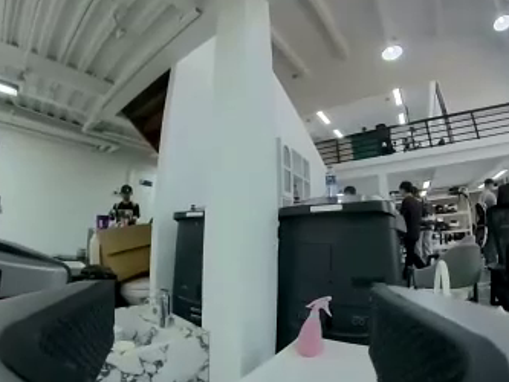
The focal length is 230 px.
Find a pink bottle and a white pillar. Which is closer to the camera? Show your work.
Pink bottle: at (309, 343), depth ≈ 66.4 cm
White pillar: at (242, 145), depth ≈ 90.9 cm
Comparison: 66.4 < 90.9
Closer: pink bottle
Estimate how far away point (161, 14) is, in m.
1.67
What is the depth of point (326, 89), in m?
6.11
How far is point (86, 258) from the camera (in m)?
1.85
